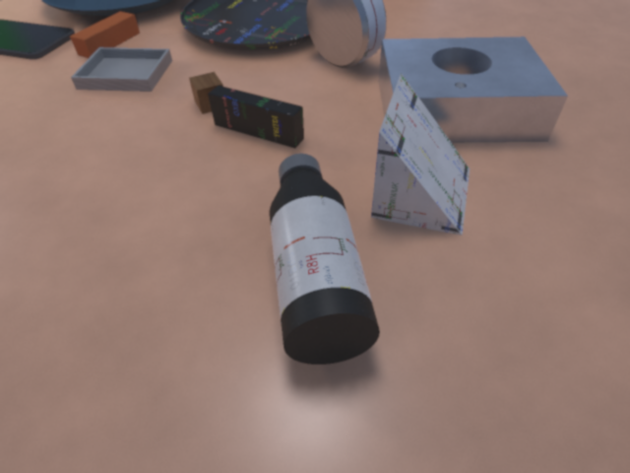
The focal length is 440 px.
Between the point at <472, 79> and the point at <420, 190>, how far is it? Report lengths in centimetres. 13.8 cm.
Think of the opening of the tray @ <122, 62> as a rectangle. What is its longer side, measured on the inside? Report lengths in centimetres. 7.4 cm.
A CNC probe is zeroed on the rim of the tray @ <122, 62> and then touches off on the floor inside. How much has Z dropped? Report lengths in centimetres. 1.0 cm.
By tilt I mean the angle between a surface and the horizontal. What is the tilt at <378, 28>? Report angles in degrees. 85 deg.
